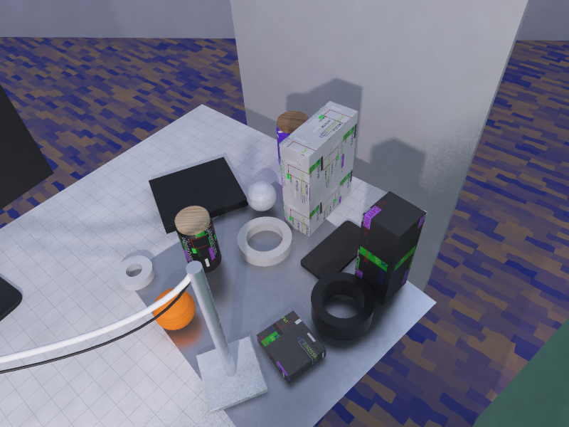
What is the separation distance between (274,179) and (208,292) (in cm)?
54.9

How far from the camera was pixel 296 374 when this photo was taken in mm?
675

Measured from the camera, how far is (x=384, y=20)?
916 millimetres

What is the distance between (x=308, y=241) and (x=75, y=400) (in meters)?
0.502

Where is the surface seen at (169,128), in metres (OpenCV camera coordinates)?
(-0.326, -0.241, 1.183)

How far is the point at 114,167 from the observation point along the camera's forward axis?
3.534 feet

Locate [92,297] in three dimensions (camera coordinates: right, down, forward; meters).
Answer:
(-0.373, 0.163, 0.813)

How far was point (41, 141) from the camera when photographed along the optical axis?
2.480 m

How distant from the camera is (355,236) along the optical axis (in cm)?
87.1

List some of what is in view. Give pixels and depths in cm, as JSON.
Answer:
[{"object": "jar", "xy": [198, 237], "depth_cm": 75.2}, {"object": "ball", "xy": [261, 196], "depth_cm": 89.7}, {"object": "box", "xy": [318, 166], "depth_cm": 77.3}]

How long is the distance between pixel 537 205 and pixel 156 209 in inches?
69.84

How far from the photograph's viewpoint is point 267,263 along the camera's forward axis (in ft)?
2.740

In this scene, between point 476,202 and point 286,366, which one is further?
point 476,202

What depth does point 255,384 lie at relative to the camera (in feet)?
2.188

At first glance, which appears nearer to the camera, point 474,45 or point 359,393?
point 474,45

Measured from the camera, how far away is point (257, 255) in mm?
830

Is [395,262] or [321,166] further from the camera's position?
[321,166]

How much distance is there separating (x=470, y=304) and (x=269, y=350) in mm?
1196
